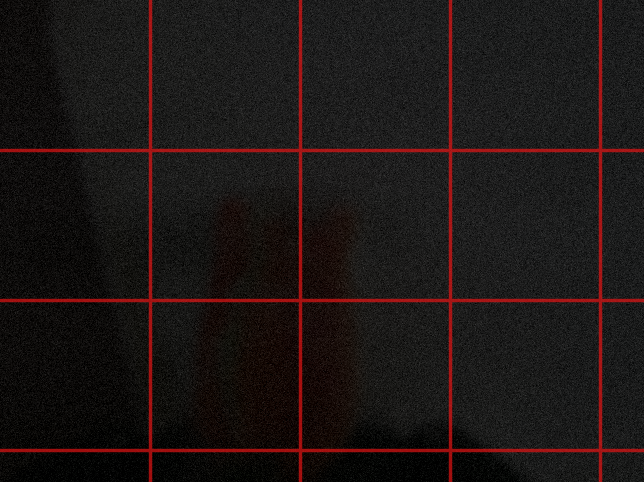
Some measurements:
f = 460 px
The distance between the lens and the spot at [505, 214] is 0.19 m.
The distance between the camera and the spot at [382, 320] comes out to 0.20 m.
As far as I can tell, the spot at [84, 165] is 0.18 m from the camera.
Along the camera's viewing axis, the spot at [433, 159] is 0.19 m out.
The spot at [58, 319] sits 0.20 m from the camera.
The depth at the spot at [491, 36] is 0.18 m.
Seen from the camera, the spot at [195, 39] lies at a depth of 0.18 m.
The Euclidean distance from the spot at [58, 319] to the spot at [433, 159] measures 0.18 m.
